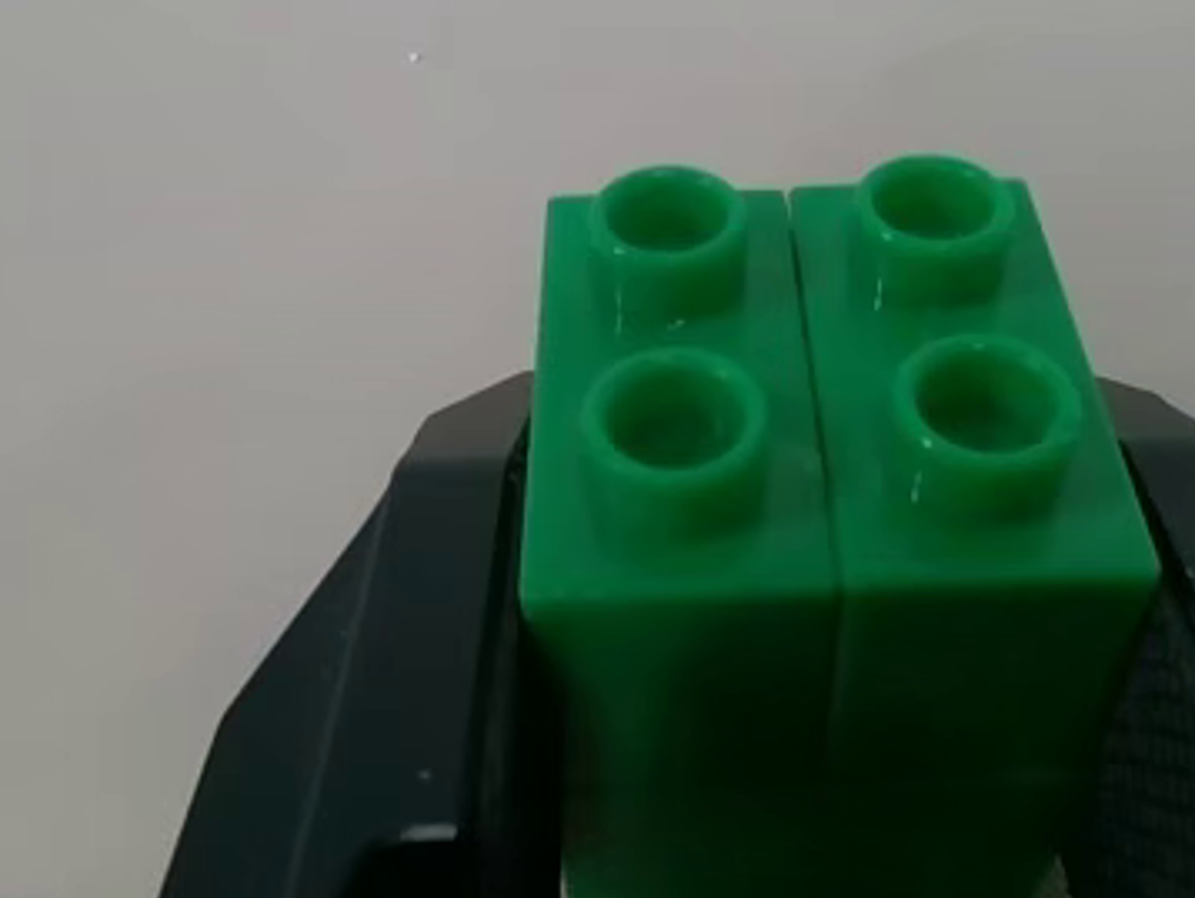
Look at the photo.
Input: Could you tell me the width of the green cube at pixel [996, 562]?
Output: Around 1.6 cm
